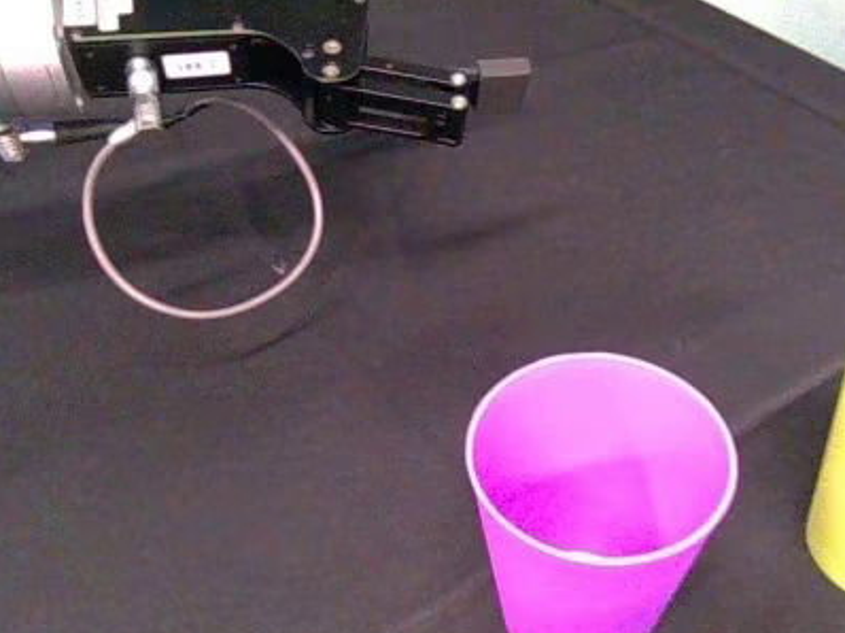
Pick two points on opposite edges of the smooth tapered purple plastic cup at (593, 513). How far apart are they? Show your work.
True size ~ 6.0 cm
Edge pixels: (487, 540), (734, 479)
Apparent size = sqrt((734 - 487)**2 + (540 - 479)**2) = 254 px
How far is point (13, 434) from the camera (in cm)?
31.1
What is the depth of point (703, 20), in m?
0.546
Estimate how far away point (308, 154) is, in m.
0.440
